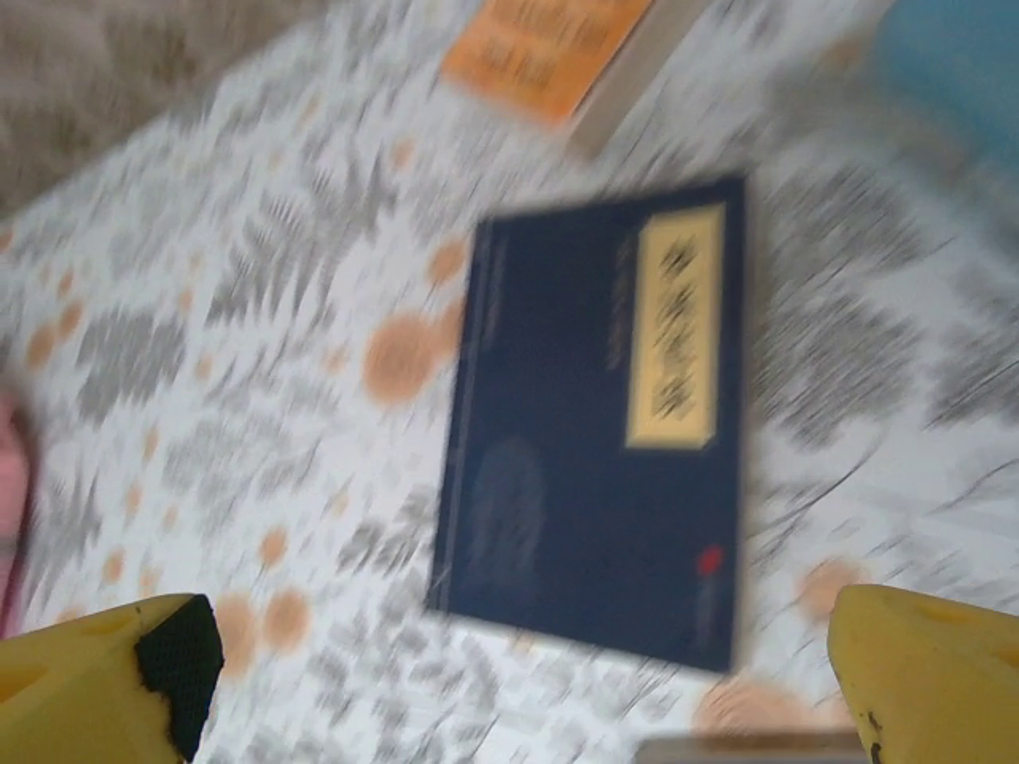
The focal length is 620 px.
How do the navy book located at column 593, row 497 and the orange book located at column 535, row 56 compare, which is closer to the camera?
The navy book, by the look of it.

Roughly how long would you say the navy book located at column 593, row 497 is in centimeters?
It's 17.9 cm long.

